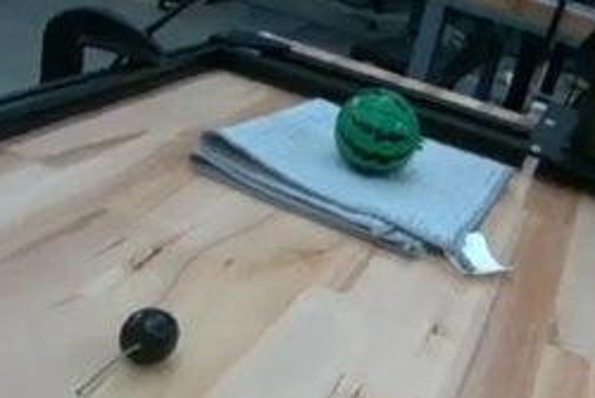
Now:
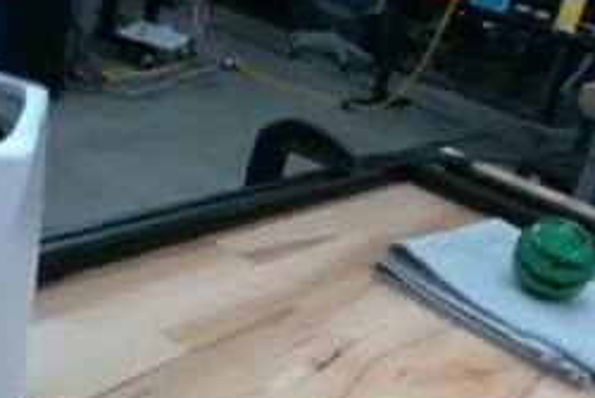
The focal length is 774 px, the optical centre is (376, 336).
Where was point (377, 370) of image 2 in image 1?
[200, 263]
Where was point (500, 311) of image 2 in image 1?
[327, 190]
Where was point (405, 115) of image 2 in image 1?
[229, 11]
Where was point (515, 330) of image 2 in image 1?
[343, 207]
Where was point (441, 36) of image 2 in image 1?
out of view
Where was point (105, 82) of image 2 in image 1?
out of view
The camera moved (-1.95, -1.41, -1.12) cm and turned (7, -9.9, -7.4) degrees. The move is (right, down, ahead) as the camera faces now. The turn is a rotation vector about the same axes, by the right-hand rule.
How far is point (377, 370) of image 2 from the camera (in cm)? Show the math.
In image 1: (200, 263)
Lens distortion: small
Without the rotation = (200, 263) rotated by (-7, 9.9, 7.4) degrees = (341, 345)
Disparity in x = 341 - 377 = -36 px
Pixels from centre = 341 - 376 = -35 px
Depth = (focal length · move right - pixels from centre · move ahead) / disparity = (774 · (-1.95) - (-35) · (-1.12)) / (-36) = (-1509.3 - 39.2) / (-36) = -1548.5 / (-36) = 43.0 cm
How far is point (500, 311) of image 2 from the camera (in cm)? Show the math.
In image 1: (327, 190)
Lens distortion: small
Without the rotation = (327, 190) rotated by (-7, 9.9, 7.4) degrees = (474, 289)
Disparity in x = 474 - 500 = -26 px
Pixels from centre = 474 - 376 = 98 px
Depth = (focal length · move right - pixels from centre · move ahead) / disparity = (774 · (-1.95) - 98 · (-1.12)) / (-26) = (-1509.3 - (-109.76)) / (-26) = -1399.54 / (-26) = 53.8 cm
